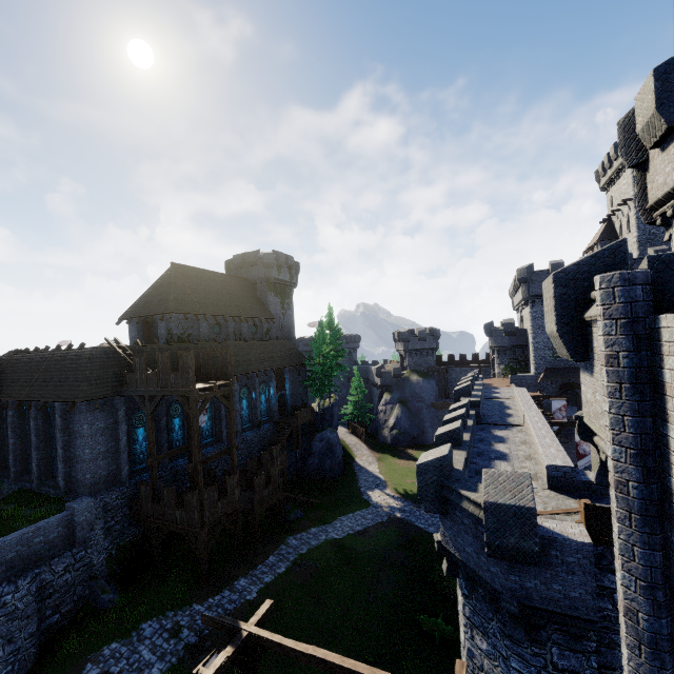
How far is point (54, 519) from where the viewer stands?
1803cm

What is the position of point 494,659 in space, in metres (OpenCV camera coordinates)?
(5.32, 10.90, 11.38)

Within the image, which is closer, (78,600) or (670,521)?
(670,521)

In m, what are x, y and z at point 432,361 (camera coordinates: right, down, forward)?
(16.28, 4.23, 57.56)

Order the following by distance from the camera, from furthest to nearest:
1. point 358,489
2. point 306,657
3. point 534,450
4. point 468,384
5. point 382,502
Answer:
point 358,489, point 382,502, point 468,384, point 534,450, point 306,657

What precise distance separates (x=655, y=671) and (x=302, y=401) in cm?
3984

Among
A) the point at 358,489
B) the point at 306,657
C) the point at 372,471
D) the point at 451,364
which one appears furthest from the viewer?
the point at 451,364

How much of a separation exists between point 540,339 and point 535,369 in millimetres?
3529

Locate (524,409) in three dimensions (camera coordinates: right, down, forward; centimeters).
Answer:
(1280, 491, 2295)

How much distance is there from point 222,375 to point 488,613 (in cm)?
1810

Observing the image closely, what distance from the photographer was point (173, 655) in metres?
15.1

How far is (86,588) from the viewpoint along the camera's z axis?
60.6ft

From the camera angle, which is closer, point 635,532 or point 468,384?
point 635,532

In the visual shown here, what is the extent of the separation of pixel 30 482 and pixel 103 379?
9175mm

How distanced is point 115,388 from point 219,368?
266 inches

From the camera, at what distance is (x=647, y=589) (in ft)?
16.4

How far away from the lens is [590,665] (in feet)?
31.7

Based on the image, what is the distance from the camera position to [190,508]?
63.8 ft

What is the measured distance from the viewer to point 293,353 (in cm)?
4303

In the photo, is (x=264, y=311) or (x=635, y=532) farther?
(x=264, y=311)

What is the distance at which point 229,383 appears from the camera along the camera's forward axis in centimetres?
2189

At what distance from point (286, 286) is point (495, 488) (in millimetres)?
40834

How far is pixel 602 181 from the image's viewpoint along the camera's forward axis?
48281mm
